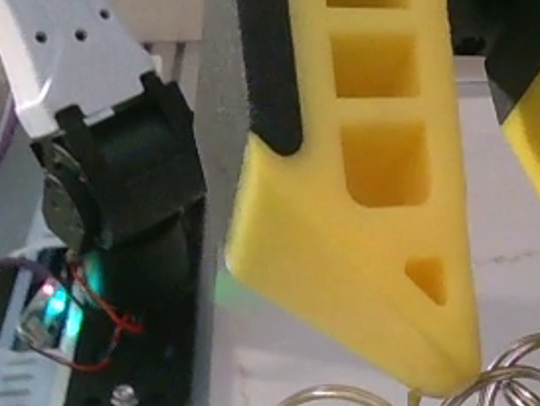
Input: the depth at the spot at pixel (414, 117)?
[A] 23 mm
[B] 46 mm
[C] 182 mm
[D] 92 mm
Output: D
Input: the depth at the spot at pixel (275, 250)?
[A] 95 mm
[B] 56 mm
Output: A
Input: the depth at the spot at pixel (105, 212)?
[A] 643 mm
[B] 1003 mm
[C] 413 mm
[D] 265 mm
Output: C
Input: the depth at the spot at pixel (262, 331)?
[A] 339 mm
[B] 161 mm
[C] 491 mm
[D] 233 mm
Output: C
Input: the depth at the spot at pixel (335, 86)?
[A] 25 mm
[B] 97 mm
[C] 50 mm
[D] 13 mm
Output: B
